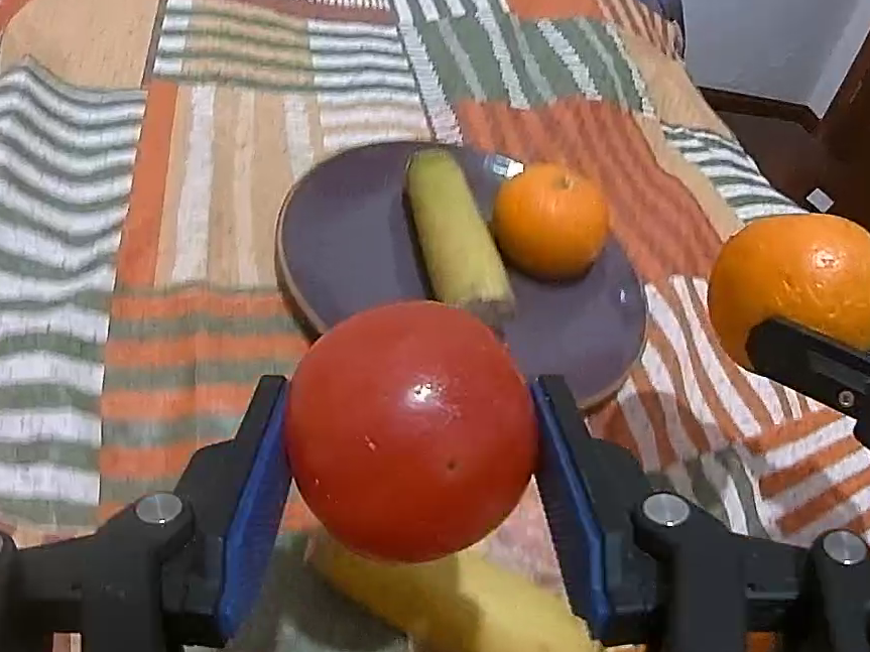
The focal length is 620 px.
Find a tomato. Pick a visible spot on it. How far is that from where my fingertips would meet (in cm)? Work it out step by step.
Where the fingertips would meet: at (416, 396), depth ≈ 13.1 cm
Tomato: at (411, 427), depth ≈ 9.5 cm
Forward = object depth - fingertip depth = 9.5 - 13.1 = -3.6 cm
Right of the fingertips ≈ -0.1 cm
Down from the fingertips ≈ -0.4 cm
Distance = √(forward² + right² + down²) = √((-3.6)² + (-0.1)² + (-0.4)²) = 3.6 cm
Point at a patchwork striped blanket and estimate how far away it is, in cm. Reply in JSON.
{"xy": [19, 299], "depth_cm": 23.9}
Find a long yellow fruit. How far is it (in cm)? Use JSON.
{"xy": [478, 614], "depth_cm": 17.0}
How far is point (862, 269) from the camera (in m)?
0.158
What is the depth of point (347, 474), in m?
0.095
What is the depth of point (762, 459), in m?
0.275
